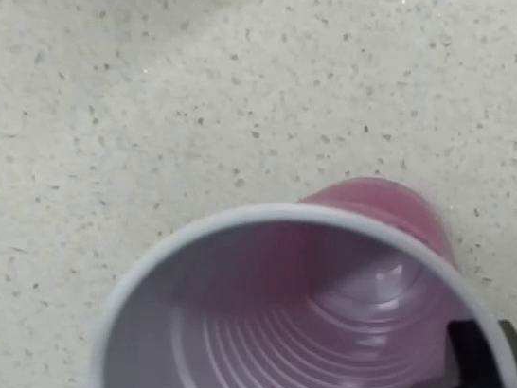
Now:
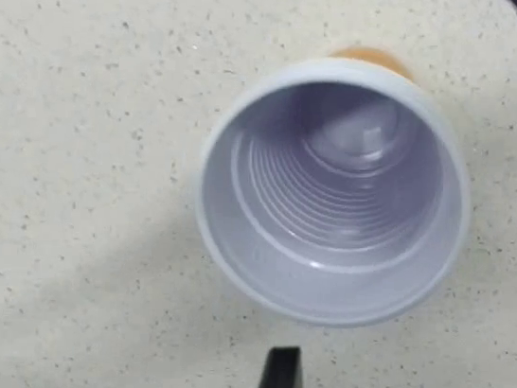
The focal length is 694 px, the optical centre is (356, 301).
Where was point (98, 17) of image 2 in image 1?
out of view
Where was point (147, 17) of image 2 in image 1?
out of view
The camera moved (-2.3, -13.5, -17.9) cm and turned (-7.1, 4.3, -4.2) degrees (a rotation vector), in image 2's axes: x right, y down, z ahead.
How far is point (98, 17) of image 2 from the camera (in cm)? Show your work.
Match in image 1: out of view, so can't triangulate
Depth ≈ 34.2 cm
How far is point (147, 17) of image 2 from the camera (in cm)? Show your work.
Match in image 1: out of view, so can't triangulate
Depth ≈ 34.0 cm
